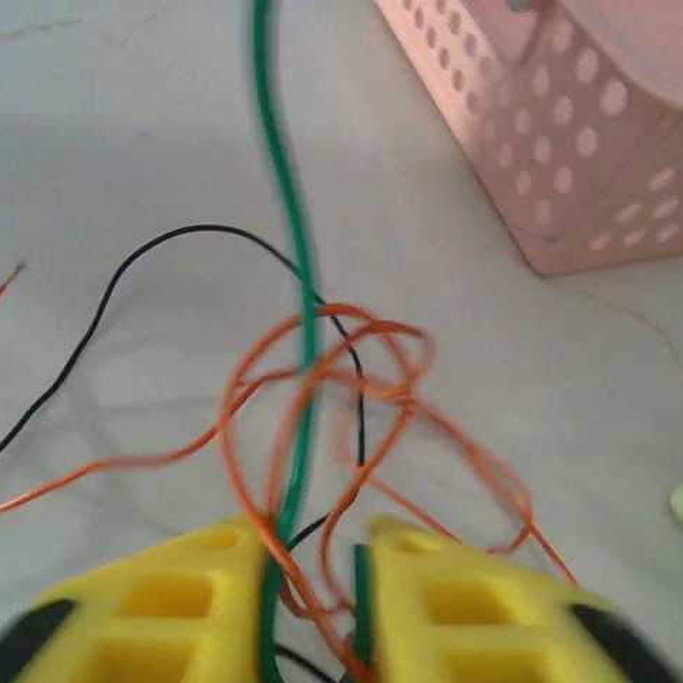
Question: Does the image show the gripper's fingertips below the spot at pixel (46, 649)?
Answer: No.

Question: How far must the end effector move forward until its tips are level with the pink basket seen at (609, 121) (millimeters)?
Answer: 98mm in the pointing direction.

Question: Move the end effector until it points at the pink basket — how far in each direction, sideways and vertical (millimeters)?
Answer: Translate 81mm to the right and 58mm up.

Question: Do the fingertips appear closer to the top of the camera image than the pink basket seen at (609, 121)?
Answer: No.

